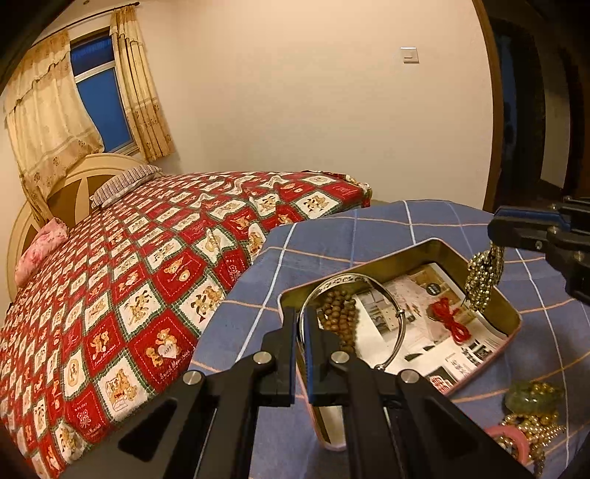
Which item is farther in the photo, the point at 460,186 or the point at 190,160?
the point at 190,160

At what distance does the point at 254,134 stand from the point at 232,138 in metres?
0.293

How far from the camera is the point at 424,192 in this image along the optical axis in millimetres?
1180

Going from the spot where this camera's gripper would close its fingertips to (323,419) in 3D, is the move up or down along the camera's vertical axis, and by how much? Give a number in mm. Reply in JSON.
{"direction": "down", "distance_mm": 100}

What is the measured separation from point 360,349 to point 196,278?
0.832 ft

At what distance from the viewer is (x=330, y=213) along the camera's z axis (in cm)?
42.4

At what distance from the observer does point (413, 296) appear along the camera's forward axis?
22.8 cm

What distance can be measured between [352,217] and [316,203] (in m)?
0.122

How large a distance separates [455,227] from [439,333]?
203mm

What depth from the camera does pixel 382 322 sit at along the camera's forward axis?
0.213 metres

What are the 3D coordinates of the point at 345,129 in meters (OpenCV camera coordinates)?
(0.299, -0.769, 1.235)

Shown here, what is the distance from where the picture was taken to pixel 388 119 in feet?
3.401

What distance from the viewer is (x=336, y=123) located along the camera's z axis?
1.237 m

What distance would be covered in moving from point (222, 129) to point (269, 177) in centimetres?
162.3

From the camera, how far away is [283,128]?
1.479 metres

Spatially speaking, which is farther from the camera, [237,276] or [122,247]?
[122,247]

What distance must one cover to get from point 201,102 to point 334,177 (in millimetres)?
2005

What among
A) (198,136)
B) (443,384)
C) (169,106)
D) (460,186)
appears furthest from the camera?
(198,136)

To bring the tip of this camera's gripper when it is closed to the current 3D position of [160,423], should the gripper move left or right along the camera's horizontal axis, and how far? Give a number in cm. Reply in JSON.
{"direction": "left", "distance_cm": 4.1}

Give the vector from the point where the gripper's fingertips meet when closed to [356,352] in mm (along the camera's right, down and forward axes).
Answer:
(56, 58, 64)

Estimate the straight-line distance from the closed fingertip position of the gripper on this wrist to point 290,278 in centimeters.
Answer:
14.8

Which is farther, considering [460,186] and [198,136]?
[198,136]

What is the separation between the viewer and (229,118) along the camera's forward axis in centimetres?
169.0

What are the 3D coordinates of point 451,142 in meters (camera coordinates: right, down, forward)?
(0.821, -0.595, 0.893)

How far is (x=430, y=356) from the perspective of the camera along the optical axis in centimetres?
16.8

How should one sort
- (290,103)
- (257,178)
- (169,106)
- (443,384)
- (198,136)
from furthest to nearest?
1. (198,136)
2. (169,106)
3. (290,103)
4. (257,178)
5. (443,384)

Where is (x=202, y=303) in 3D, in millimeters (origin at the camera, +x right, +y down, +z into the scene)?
(-131, 68, 291)
